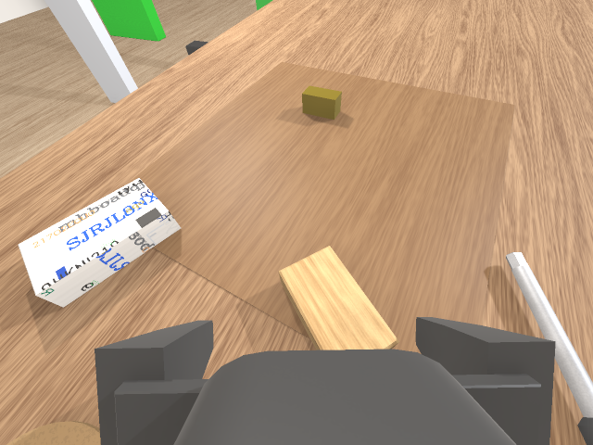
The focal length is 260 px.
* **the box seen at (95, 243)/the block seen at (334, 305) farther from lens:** The box
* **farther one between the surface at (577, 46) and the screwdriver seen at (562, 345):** The surface at (577, 46)
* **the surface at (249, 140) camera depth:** 27.1 centimetres
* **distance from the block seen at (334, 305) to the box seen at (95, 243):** 16.1 centimetres
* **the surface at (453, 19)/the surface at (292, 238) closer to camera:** The surface at (292, 238)
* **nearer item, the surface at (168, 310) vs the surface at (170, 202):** The surface at (168, 310)
